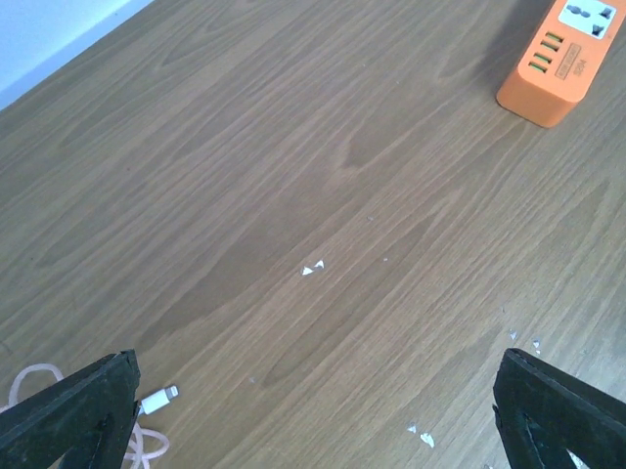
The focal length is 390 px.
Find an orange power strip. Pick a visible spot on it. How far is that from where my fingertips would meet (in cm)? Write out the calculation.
Where the fingertips would meet: pixel (314, 376), depth ≈ 9.5 cm
Orange power strip: pixel (561, 59), depth ≈ 26.5 cm
Ahead = object depth - fingertip depth = 26.5 - 9.5 = 17.0 cm
Right of the fingertips ≈ 17.4 cm
Down from the fingertips ≈ -16.0 cm
Distance = √(ahead² + right² + down²) = √(17.0² + 17.4² + (-16.0)²) = 29.1 cm
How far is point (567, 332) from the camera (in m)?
0.24
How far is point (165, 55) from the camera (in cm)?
30.7
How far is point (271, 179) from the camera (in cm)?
27.4
